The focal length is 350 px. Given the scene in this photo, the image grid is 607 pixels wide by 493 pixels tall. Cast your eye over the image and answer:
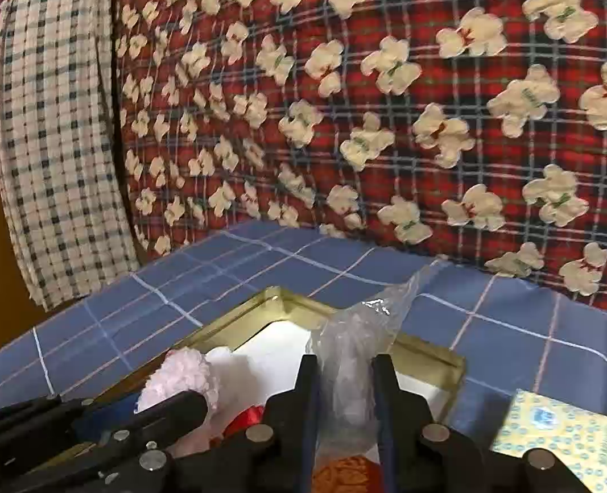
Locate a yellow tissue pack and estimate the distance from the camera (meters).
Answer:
(565, 429), 0.136 meters

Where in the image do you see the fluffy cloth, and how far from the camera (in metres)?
(178,373), 0.147 metres

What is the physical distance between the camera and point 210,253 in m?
0.53

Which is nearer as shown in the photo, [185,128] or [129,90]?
[185,128]

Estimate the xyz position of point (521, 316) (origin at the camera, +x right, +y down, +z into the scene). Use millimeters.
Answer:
(232, 72, 315)

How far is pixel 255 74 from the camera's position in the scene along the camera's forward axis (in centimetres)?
49.7

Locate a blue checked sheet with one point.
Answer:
[595,339]

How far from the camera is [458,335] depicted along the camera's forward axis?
307mm

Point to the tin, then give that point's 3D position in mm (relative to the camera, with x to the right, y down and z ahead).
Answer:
(429, 347), at (90, 72, 233)

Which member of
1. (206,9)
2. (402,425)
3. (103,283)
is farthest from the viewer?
(103,283)

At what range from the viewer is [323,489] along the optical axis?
0.483ft

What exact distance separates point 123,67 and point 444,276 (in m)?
0.92

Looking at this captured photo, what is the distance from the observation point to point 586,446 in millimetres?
121

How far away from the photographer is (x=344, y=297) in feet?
1.29

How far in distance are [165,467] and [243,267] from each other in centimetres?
42.5

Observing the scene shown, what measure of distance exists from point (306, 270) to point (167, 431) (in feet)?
1.14

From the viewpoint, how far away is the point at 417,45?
1.078 ft

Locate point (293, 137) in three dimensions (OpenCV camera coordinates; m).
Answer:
(-0.016, -0.160, 0.497)

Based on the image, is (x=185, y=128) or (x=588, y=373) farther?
(x=185, y=128)

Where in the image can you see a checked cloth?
[53,140]

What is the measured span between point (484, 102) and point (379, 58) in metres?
0.13

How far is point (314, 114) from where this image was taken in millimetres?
460
